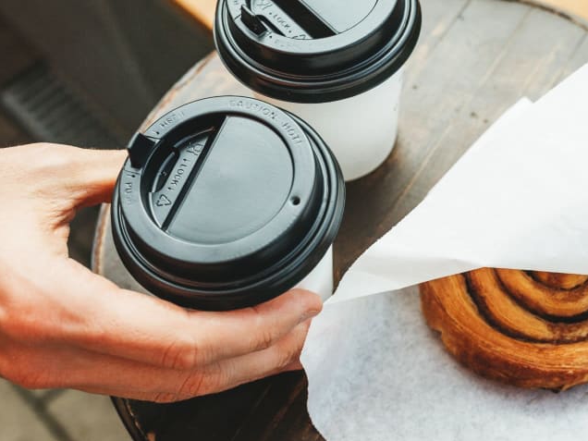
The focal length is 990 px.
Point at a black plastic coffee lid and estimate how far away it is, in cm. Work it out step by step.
Pixel: (226, 203)
Edge pixels: (116, 240), (337, 168)
Size in pixels = sqrt((337 - 116)**2 + (240 - 168)**2) = 232 px
Actual size ~ 9.0 cm
Depth = focal length * actual size / size in pixels = 990 * 9.0 / 232 = 38.4 cm
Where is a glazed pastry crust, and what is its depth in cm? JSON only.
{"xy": [551, 331], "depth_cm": 43.8}
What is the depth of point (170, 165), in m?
0.395
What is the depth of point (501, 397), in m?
0.450
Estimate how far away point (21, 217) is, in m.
0.404
